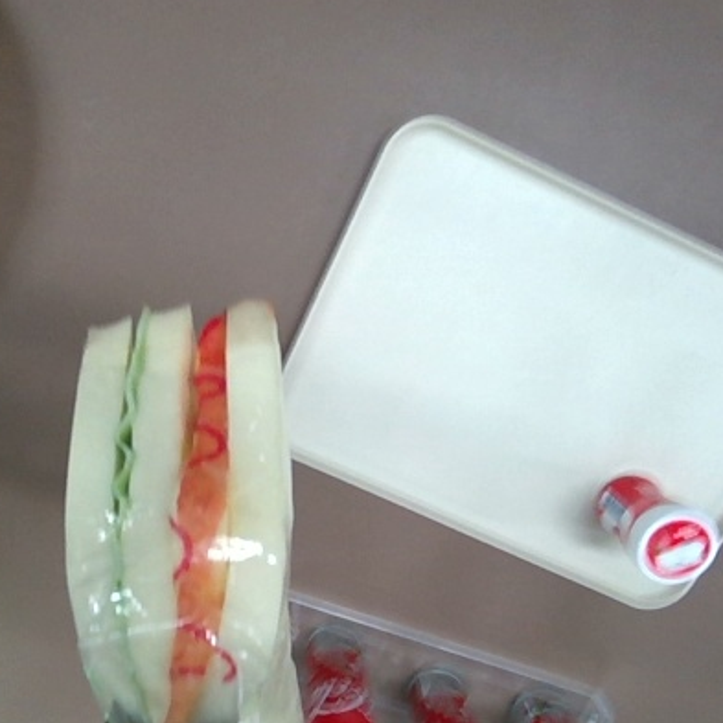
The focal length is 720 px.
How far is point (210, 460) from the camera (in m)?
0.163
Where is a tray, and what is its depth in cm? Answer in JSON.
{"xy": [506, 341], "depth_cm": 53.5}
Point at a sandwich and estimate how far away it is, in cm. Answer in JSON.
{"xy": [179, 527], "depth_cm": 15.4}
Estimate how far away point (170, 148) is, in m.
0.510
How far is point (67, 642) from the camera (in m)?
0.640
